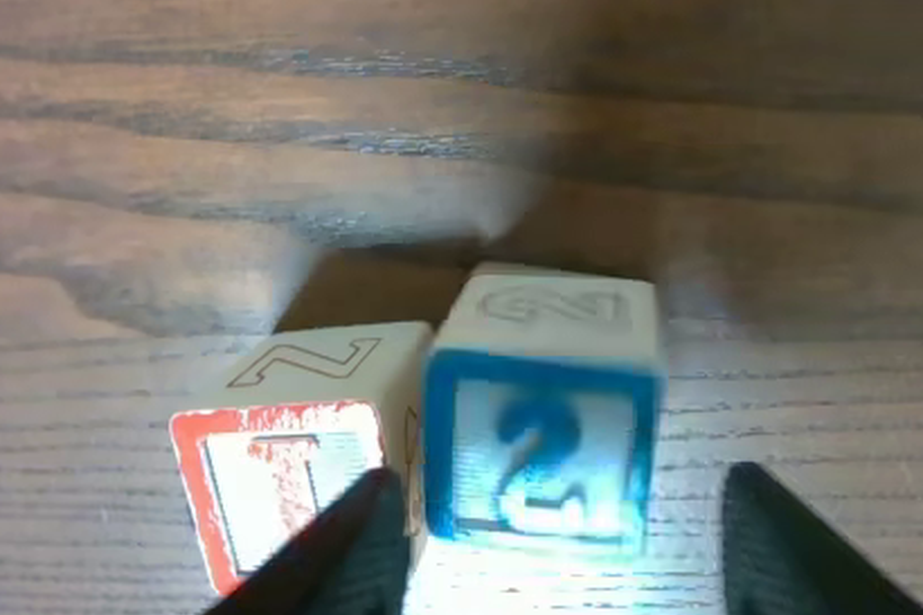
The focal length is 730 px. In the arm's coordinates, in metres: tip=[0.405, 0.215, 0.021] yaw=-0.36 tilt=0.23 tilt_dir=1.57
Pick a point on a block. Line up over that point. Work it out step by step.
Block: at (548, 366)
Going straight down, the gripper lands at: (552, 521)
Gap right in the image ≈ 0.000 m
Gap up in the image ≈ 0.021 m
Image right, in the arm's axes = (cos(yaw), sin(yaw)) = (cos(-0.36), sin(-0.36)) = (0.936, -0.352)
Image up, in the arm's axes = (-sin(yaw), cos(yaw)) = (0.352, 0.936)
Move = gap right · image right + gap up · image up = 0.000 · (0.936, -0.352) + 0.021 · (0.352, 0.936) = (0.007, 0.020) m
Target = tip + move = (0.405, 0.215) + (0.007, 0.020) = (0.412, 0.235) m
Length of the move = √(0.007² + 0.020²) = 0.021 m
Lined up before the move (within 0.02 m)? 0.021 ≥ 0.02, so no
